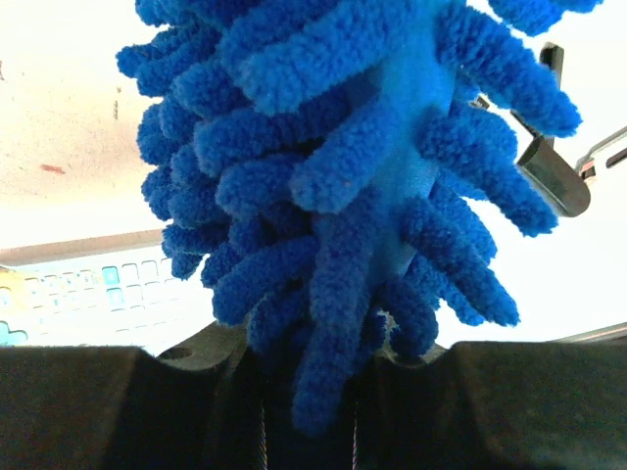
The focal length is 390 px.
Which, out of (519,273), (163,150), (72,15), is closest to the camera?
(163,150)

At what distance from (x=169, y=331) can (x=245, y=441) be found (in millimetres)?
181

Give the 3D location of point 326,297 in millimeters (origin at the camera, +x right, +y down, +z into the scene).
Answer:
(2, 11, 70)

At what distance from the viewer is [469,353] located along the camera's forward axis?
0.129 feet

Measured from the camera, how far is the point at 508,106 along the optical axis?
0.068 m

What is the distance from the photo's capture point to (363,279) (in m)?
0.072

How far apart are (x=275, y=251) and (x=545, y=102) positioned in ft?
0.178

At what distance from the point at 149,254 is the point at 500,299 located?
20.1 centimetres

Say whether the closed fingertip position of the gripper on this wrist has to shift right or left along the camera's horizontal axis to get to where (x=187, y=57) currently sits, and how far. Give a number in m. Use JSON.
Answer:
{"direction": "left", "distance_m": 0.025}

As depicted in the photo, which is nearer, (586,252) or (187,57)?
(187,57)

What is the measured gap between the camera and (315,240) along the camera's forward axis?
0.253 feet

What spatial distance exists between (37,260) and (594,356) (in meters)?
0.252

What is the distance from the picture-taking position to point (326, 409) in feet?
0.237

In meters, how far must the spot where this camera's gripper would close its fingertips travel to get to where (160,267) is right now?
0.118

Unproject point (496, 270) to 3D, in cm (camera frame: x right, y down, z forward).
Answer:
(15.4, 3.0, 32.3)

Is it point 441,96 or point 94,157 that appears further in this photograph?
point 94,157

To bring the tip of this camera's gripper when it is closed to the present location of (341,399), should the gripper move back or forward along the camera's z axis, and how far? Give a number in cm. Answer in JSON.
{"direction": "back", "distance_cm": 7.2}

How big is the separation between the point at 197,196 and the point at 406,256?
0.047 meters

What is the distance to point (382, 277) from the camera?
8.0 centimetres

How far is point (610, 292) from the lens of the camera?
373 mm

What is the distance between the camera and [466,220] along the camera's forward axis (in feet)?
0.291

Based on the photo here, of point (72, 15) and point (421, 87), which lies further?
point (72, 15)

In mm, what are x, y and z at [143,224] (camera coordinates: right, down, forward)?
(-103, -6, 233)

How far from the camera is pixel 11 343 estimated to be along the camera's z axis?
0.683ft

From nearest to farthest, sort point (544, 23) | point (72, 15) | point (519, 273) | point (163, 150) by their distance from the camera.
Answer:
point (544, 23)
point (163, 150)
point (72, 15)
point (519, 273)

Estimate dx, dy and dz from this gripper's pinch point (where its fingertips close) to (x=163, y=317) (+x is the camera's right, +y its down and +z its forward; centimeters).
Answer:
(-9.0, 3.3, 8.3)
